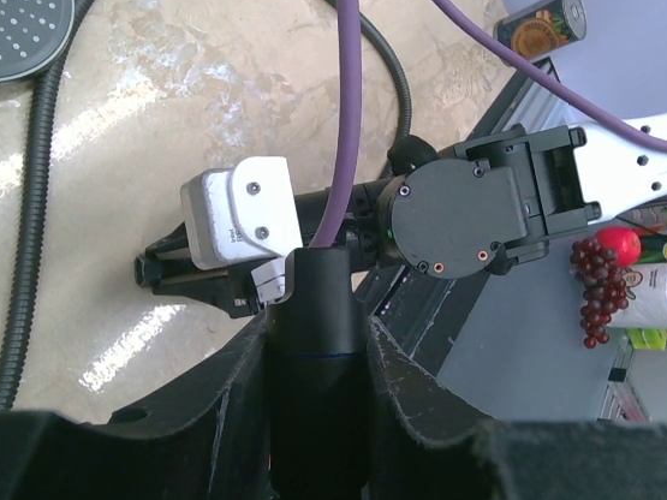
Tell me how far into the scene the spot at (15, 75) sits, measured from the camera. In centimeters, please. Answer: approximately 28.1 centimeters
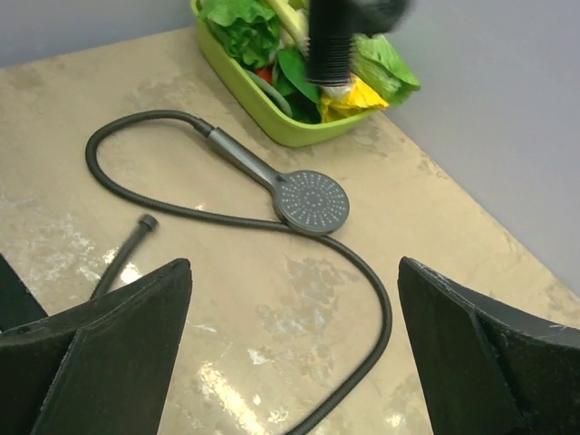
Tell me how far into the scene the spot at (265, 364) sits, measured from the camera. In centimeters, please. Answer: approximately 43.3 centimeters
